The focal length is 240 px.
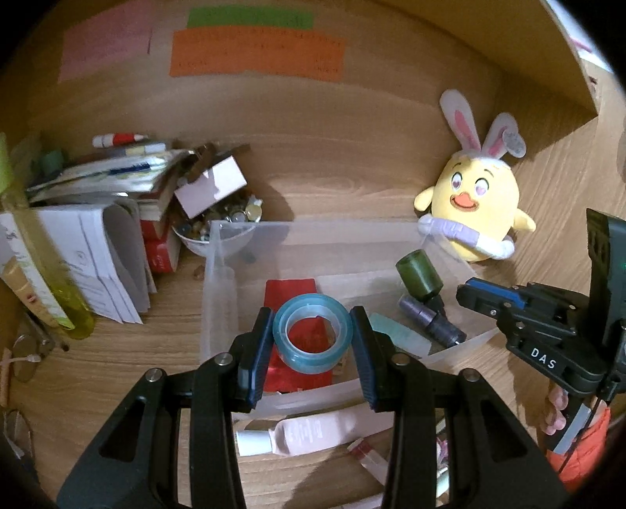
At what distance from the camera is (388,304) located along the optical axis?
10.56 inches

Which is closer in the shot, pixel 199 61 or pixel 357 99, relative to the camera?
pixel 199 61

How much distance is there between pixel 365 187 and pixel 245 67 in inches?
10.00

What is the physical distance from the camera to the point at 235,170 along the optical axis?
0.743 ft

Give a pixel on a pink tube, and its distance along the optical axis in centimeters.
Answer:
(309, 430), 14.5 centimeters

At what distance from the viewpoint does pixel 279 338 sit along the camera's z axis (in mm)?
101

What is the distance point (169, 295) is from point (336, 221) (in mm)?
200

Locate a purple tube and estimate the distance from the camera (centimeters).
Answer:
(428, 321), 22.8 centimeters

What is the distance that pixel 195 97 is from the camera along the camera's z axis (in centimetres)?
21.4

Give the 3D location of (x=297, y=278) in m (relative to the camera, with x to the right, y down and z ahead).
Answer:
(-0.018, 0.030, 0.280)

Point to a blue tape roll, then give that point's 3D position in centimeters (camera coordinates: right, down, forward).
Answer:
(312,340), at (-0.1, 6.9, 18.2)

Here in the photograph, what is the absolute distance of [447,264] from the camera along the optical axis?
0.839 ft

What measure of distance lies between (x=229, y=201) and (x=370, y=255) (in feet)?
0.59

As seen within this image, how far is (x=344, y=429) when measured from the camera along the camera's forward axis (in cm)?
14.9

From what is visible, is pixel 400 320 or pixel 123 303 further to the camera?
pixel 400 320

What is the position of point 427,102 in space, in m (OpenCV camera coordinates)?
(0.176, -0.234, 0.289)

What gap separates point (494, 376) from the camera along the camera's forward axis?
0.650ft

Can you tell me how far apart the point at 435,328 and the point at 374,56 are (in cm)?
34.1

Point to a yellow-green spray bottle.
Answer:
(51,274)

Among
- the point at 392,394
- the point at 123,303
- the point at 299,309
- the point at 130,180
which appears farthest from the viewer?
the point at 123,303

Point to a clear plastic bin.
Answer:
(242, 235)

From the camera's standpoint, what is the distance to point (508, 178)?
0.870 ft
